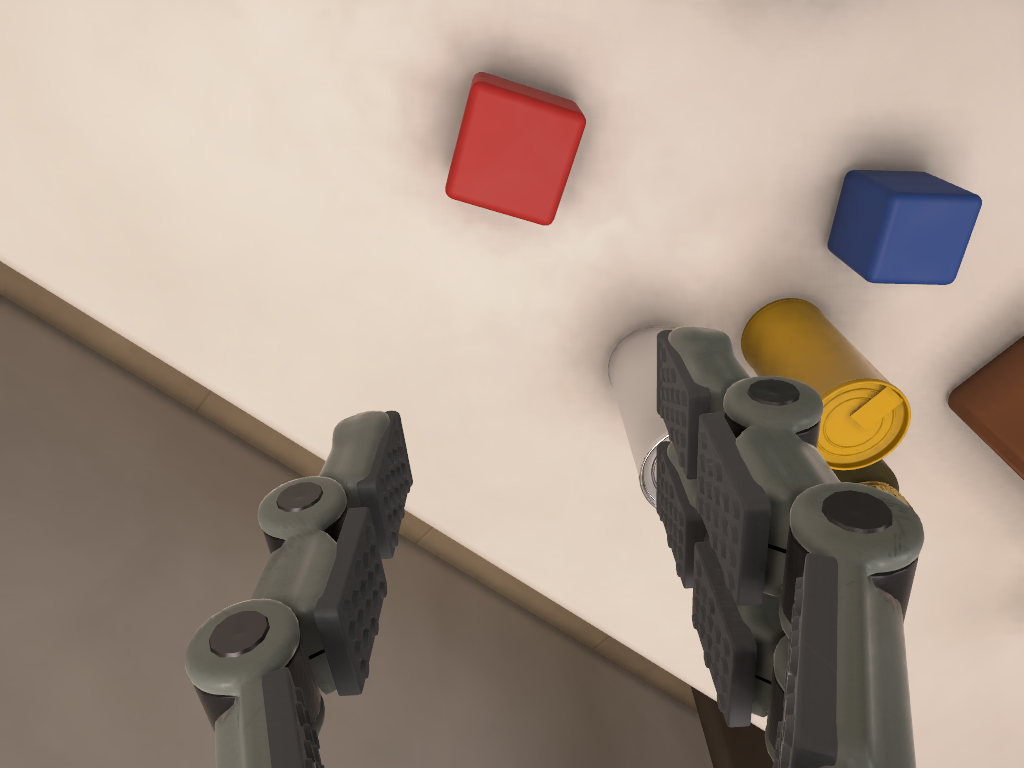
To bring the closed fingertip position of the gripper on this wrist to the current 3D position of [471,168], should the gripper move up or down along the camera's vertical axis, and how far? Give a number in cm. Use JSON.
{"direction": "up", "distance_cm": 12.4}

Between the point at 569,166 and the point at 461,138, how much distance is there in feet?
0.185

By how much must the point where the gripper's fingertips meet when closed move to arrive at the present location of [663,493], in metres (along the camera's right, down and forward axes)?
(0.028, 0.009, 0.007)

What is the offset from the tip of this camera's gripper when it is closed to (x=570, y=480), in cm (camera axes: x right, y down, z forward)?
(3.9, 5.6, 37.9)

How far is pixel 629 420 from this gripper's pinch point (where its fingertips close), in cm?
27.1

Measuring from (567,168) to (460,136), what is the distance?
0.185ft

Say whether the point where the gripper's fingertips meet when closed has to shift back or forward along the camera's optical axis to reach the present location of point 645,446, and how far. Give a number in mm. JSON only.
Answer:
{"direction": "forward", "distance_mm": 230}

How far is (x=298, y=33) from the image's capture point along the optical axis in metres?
0.377

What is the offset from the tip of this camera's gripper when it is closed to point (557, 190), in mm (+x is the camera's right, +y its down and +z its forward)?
(20, -115, 226)

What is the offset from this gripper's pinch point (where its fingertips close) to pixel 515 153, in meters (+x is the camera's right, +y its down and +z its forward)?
(-0.002, -0.131, 0.216)

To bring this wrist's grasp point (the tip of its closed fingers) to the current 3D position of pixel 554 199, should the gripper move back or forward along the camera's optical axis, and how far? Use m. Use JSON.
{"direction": "forward", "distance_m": 0.228}

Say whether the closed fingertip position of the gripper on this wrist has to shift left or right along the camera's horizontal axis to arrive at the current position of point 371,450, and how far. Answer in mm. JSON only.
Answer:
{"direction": "left", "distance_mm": 30}

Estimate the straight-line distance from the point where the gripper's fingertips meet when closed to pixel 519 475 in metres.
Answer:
0.379

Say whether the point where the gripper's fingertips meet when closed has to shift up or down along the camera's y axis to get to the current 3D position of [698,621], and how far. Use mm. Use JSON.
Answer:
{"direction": "down", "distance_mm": 27}

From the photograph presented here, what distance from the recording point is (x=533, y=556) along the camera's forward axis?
55.9cm

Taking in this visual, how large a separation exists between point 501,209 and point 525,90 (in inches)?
2.40

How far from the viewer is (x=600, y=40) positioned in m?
0.382

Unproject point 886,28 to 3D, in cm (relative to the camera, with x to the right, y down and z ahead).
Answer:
(20.0, -19.0, 38.2)

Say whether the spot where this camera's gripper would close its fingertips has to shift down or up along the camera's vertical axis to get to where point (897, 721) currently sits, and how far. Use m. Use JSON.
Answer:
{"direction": "down", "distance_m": 0.018}

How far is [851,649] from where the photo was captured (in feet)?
0.232
